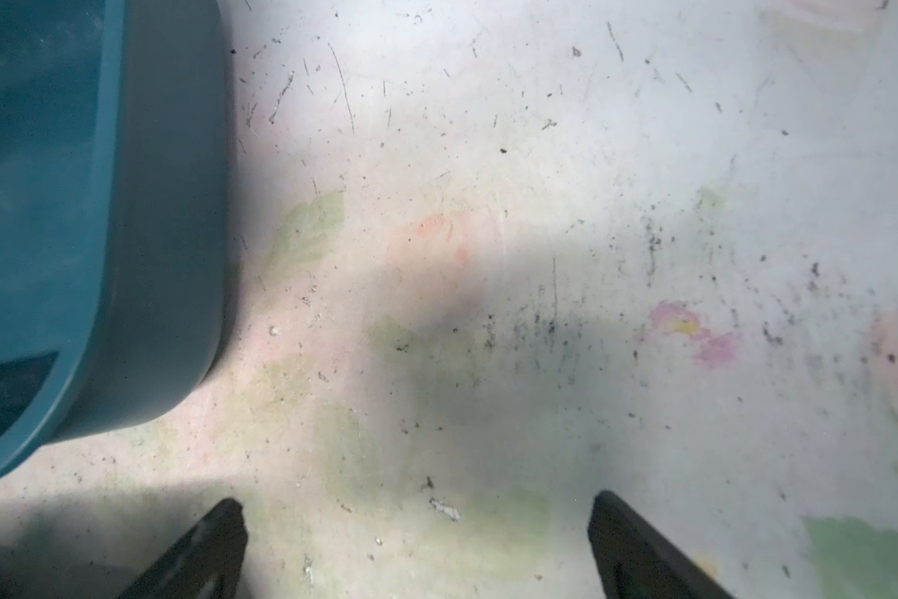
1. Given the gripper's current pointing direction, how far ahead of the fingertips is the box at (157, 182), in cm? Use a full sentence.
Along the gripper's pointing direction, the box at (157, 182) lies ahead of the fingertips by 6.4cm.
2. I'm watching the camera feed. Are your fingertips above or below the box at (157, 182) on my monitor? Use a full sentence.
In the picture, the fingertips are below the box at (157, 182).
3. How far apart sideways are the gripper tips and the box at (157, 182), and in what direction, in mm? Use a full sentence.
The side-to-side move that centers the gripper on the box at (157, 182) is 84mm to the left.
